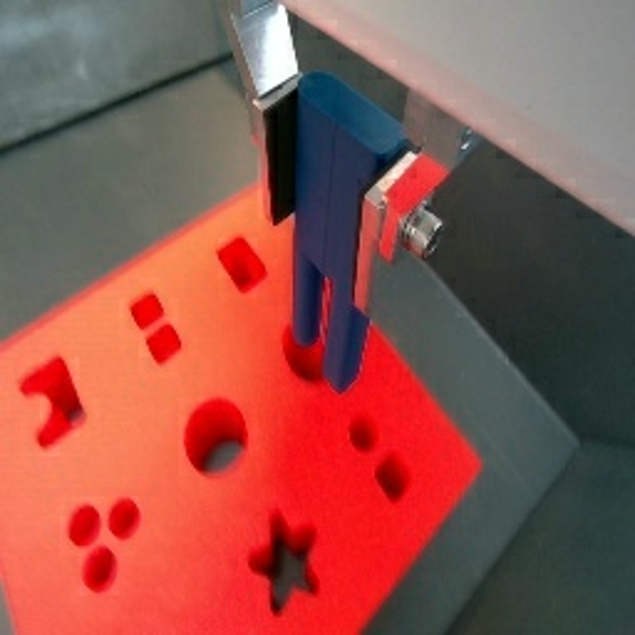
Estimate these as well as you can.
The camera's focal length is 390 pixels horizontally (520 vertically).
Relative to the camera, is the blue block seen at (323, 212) farther off than point (264, 512)?
(A) Yes
(B) No
Answer:
(B) No
From the viewpoint of this shot, is the board seen at (140, 435) under 100 mm away?
(A) No
(B) Yes
Answer:
(A) No
Quick check: how far is point (470, 425) from the board seen at (140, 435)?
(A) 508 mm
(B) 1111 mm
(C) 233 mm
(D) 2427 mm
Answer:
(C) 233 mm
Is point (251, 43) nearer than 300 mm to the camera or not?
(A) Yes
(B) No
Answer:
(A) Yes
